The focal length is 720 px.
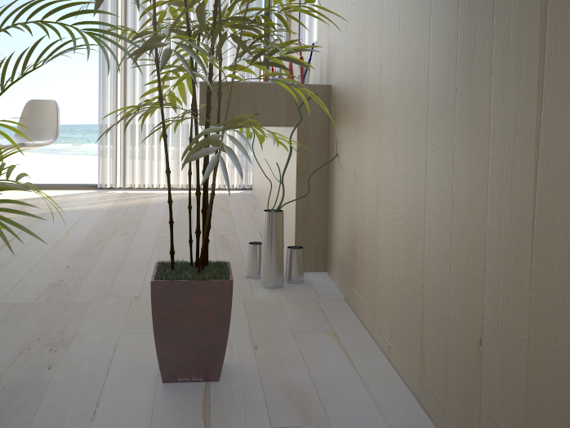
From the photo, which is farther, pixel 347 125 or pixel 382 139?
pixel 347 125

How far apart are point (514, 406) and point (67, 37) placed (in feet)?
49.4

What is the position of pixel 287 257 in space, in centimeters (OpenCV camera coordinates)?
(1, 17, 284)

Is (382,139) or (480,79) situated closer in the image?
(480,79)

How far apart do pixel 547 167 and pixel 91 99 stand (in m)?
15.0

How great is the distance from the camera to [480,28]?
135cm

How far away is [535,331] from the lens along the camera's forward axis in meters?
1.17

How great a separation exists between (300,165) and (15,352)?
1.34m

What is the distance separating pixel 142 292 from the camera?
267 cm

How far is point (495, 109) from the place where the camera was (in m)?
1.29

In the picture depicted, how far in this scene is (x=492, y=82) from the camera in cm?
130

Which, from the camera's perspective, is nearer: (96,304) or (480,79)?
(480,79)

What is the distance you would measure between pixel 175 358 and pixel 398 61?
962 millimetres

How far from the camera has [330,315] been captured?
2.44 meters

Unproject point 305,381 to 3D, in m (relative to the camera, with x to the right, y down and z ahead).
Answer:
(0.05, 0.42, 1.89)

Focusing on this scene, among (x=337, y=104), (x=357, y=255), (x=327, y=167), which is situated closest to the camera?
(x=357, y=255)

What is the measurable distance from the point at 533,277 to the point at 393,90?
92 centimetres

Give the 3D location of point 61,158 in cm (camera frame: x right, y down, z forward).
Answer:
(-473, -119, 1529)

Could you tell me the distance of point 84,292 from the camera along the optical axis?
8.75ft

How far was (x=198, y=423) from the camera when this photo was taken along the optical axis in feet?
5.39

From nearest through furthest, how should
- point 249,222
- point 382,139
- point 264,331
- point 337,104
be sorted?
point 382,139 → point 264,331 → point 337,104 → point 249,222

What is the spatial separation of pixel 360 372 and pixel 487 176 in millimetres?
804

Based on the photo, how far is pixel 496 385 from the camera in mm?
1326
